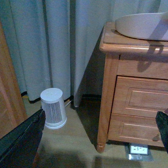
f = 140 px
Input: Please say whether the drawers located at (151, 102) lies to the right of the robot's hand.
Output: Yes
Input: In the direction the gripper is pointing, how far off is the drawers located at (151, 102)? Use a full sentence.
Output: Along the tool axis, the drawers located at (151, 102) sits beyond the tool tip by 0.261 m.
